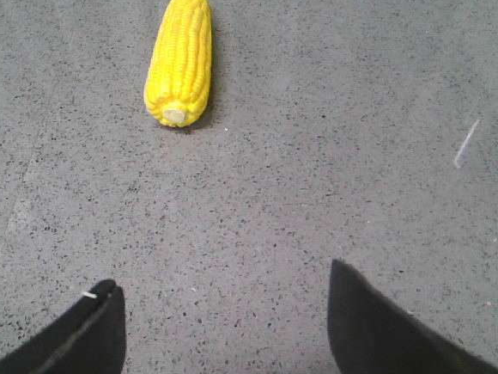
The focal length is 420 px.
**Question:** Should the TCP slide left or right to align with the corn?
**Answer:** left

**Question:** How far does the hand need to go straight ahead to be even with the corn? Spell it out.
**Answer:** two hundred thirty-four millimetres

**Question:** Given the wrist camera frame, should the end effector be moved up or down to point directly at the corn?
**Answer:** up

